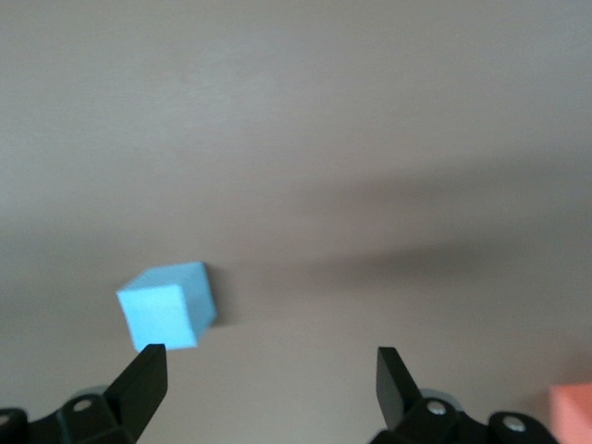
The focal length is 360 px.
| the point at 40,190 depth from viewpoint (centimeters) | 36 |
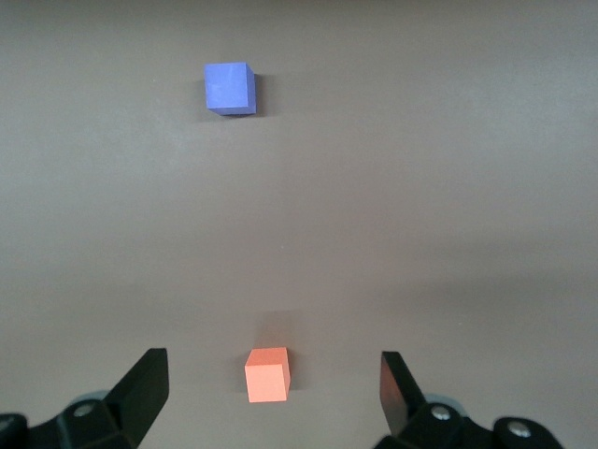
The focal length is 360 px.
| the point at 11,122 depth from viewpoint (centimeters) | 59 |
